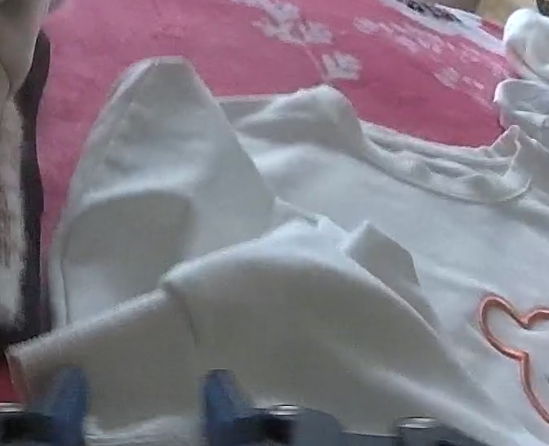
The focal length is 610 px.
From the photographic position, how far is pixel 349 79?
0.47 metres

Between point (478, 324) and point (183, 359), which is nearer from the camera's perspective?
point (183, 359)

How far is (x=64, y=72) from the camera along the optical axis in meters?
0.34

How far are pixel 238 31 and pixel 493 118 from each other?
0.23 meters

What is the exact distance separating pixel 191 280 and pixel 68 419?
76mm

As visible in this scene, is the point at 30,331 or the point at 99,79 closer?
the point at 30,331

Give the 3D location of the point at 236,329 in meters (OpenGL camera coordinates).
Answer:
(-0.011, -0.031, -0.177)

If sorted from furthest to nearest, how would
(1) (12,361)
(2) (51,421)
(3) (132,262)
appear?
(3) (132,262), (1) (12,361), (2) (51,421)

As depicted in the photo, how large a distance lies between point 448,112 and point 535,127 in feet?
0.28

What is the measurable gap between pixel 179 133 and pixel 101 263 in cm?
7.5

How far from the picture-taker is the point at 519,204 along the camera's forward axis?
394mm

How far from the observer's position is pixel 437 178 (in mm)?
383

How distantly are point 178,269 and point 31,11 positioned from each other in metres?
0.12

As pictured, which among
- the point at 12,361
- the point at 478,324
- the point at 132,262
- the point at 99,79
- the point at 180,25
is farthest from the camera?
the point at 180,25

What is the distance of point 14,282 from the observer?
183mm

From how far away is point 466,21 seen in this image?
747 mm

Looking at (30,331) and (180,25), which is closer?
(30,331)

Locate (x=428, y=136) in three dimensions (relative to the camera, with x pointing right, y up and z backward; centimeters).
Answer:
(11.5, 6.3, -44.0)

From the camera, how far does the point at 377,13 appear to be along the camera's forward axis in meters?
0.62

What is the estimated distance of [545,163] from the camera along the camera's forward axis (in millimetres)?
452

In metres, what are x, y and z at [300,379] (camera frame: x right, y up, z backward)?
(0.009, -0.047, -0.181)

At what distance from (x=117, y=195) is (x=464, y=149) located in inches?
11.52

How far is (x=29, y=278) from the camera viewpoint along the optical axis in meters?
0.20
